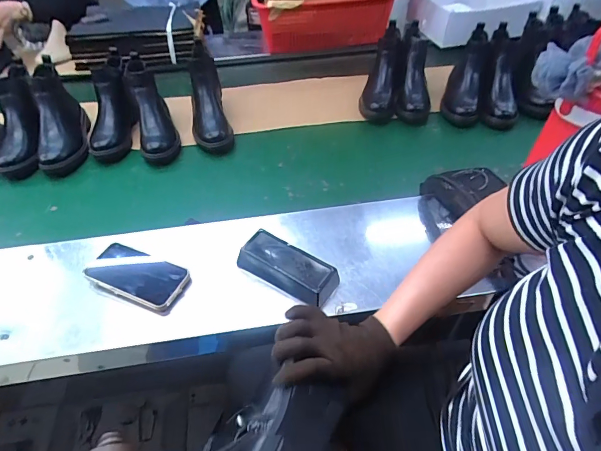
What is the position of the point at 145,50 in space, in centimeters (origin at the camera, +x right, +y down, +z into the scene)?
(-44.8, -50.5, 107.7)

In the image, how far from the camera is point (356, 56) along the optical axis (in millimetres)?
1268

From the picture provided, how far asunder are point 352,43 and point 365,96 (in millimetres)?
393

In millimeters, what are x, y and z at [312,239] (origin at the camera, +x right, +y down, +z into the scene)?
(21, 25, 666)

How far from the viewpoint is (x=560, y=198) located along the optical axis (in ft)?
0.984

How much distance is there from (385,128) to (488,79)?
0.946 feet

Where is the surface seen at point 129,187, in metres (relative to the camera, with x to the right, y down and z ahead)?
(-0.382, -0.085, 0.825)

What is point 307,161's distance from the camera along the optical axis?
33.70 inches

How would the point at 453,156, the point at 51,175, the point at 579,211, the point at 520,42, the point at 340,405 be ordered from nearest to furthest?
the point at 579,211 < the point at 340,405 < the point at 51,175 < the point at 453,156 < the point at 520,42

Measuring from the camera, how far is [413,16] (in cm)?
165.7

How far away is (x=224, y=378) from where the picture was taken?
49.48 inches

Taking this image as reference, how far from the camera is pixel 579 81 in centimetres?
51.8

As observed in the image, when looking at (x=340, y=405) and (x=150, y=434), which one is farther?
(x=150, y=434)

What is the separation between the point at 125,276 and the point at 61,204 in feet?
1.048

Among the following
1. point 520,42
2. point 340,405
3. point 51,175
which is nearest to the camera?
point 340,405

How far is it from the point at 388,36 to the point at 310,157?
45.4 cm

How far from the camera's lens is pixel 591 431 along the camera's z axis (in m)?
0.221

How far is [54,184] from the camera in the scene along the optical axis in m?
0.796

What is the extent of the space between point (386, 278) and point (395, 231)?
0.108m

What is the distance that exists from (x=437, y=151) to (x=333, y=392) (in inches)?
27.01

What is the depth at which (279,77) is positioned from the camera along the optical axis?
1.229 metres

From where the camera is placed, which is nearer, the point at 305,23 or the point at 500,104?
the point at 500,104

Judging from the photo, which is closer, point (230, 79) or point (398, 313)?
point (398, 313)
